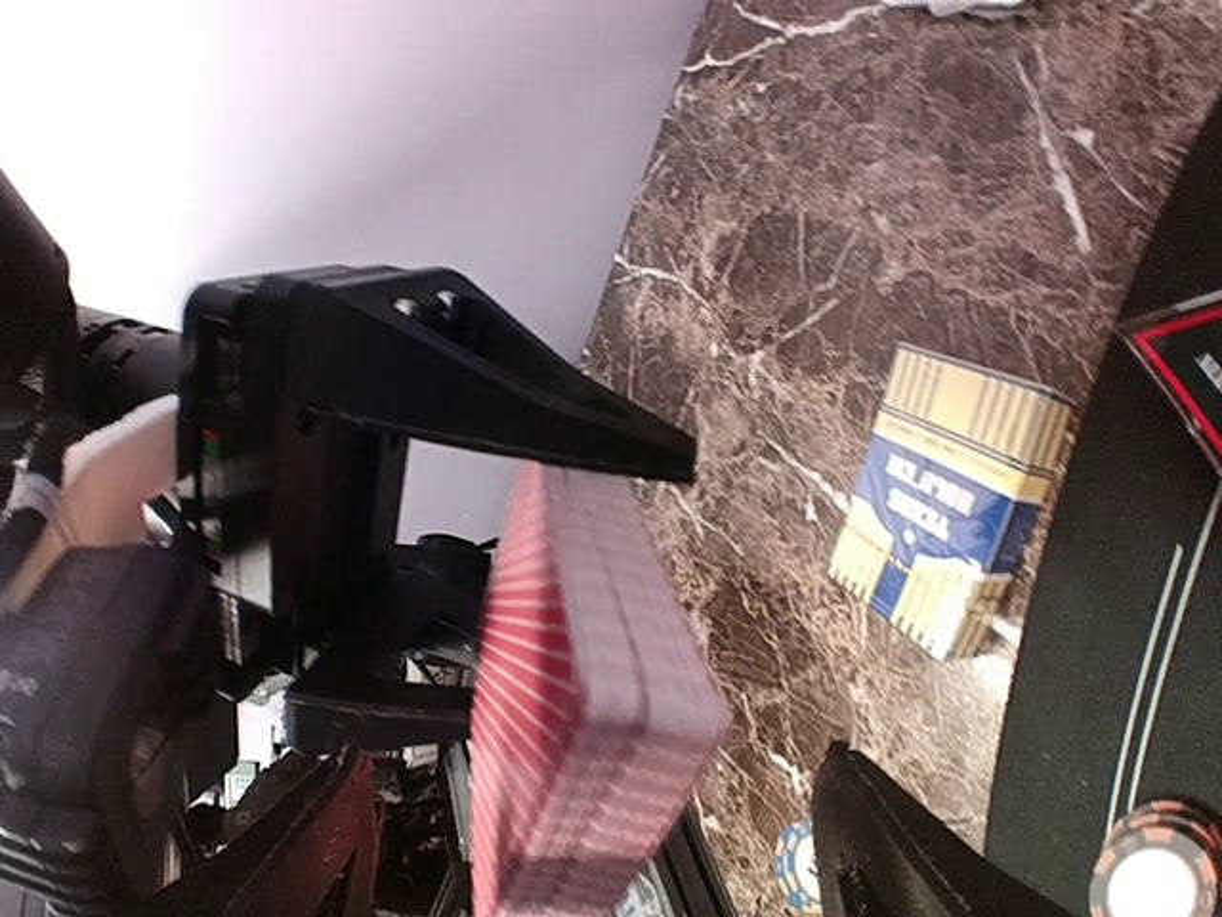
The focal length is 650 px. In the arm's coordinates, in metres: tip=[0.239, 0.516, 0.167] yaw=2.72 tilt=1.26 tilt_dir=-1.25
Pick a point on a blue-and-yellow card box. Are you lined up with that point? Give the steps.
Blue-and-yellow card box: pixel (969, 438)
Going straight down, the gripper lands at: (596, 791)
Offset right in the image ≈ -0.009 m, after correcting for the viewing angle (in raw pixels, the point is right of the landing spot)
Offset up in the image ≈ 0.084 m
Image right, in the arm's axes = (cos(yaw), sin(yaw)) = (cos(2.72), sin(2.72)) = (-0.912, 0.409)
Image up, in the arm's axes = (-sin(yaw), cos(yaw)) = (-0.409, -0.912)
Move = offset right × image right + offset up × image up = -0.009 × (-0.912, 0.409) + 0.084 × (-0.409, -0.912) = (-0.026, -0.080) m
New position = tip + move = (0.239, 0.516) + (-0.026, -0.080) = (0.213, 0.436) m
Length of the move = √((-0.026)² + (-0.080)²) = 0.084 m
Lined up (within 0.02 m)? 0.084 ≥ 0.02, so no
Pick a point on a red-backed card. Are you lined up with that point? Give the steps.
Red-backed card: pixel (600, 721)
Going straight down, the gripper lands at: (596, 791)
Offset right in the image ≈ 0.031 m
Offset up in the image ≈ 0.013 m
Image right, in the arm's axes = (cos(yaw), sin(yaw)) = (cos(2.72), sin(2.72)) = (-0.912, 0.409)
Image up, in the arm's axes = (-sin(yaw), cos(yaw)) = (-0.409, -0.912)
Move = offset right × image right + offset up × image up = 0.031 × (-0.912, 0.409) + 0.013 × (-0.409, -0.912) = (-0.034, 0.001) m
New position = tip + move = (0.239, 0.516) + (-0.034, 0.001) = (0.205, 0.517) m
Length of the move = √((-0.034)² + 0.001²) = 0.034 m
Lined up (within 0.02 m)? 0.034 ≥ 0.02, so no
